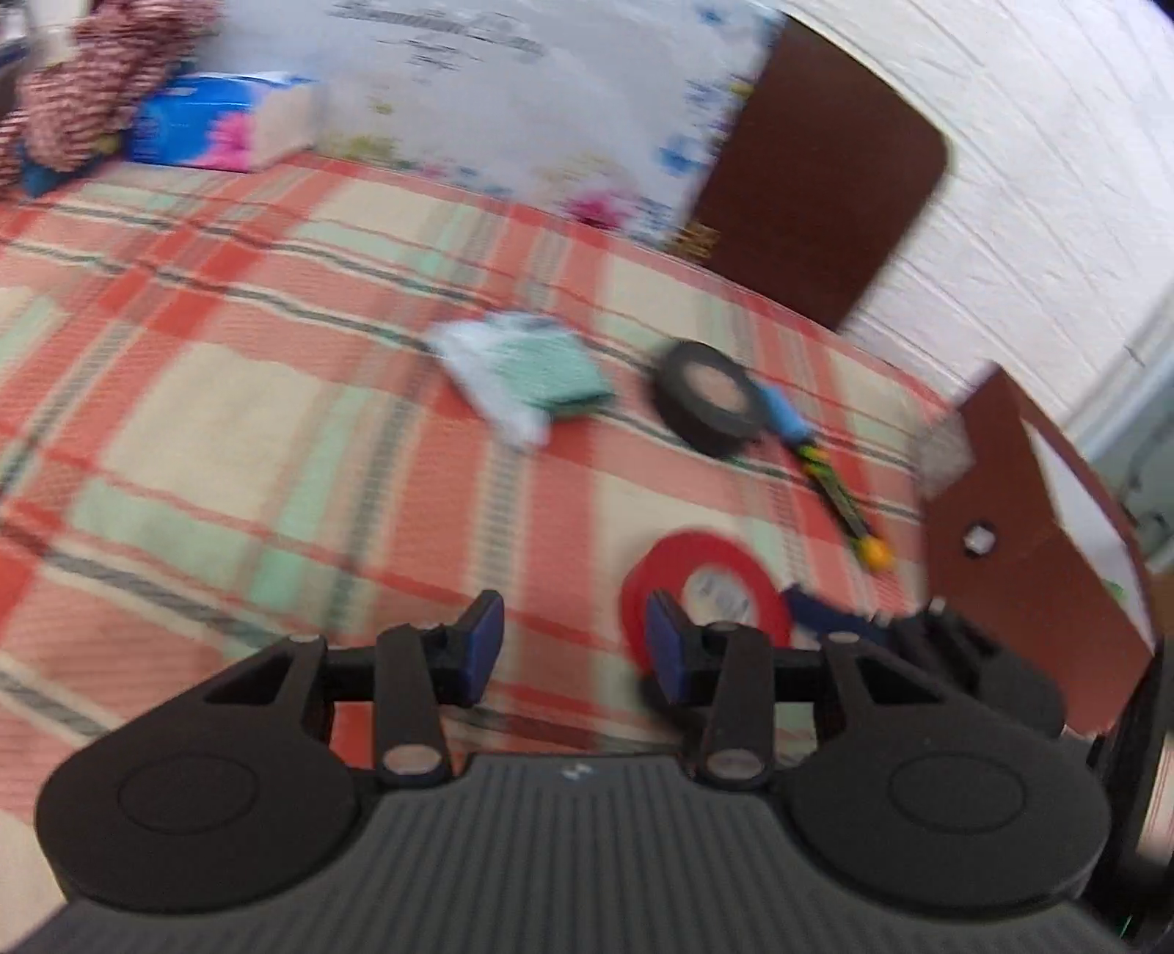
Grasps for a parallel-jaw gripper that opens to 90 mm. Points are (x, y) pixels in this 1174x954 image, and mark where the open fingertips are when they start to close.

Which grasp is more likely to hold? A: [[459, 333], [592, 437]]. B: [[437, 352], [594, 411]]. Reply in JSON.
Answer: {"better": "A", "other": "too_narrow"}

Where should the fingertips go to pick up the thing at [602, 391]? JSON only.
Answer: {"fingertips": [[426, 328], [569, 445]]}

